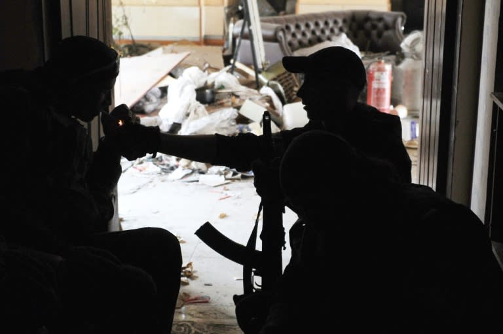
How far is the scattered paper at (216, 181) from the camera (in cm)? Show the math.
Endpoints: (198, 180), (230, 181)
Actual size ~ 31.7 cm
Apparent size = sqrt((230 - 198)**2 + (181 - 180)**2) = 32 px
Focal length ~ 680 px
Depth = focal length * actual size / apparent size = 680 * 31.7 / 32 = 673.6 cm
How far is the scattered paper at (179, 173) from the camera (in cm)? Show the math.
Endpoints: (169, 179), (188, 168)
Actual size ~ 23.3 cm
Apparent size = sqrt((188 - 169)**2 + (179 - 168)**2) = 22 px
Depth = focal length * actual size / apparent size = 680 * 23.3 / 22 = 720.2 cm
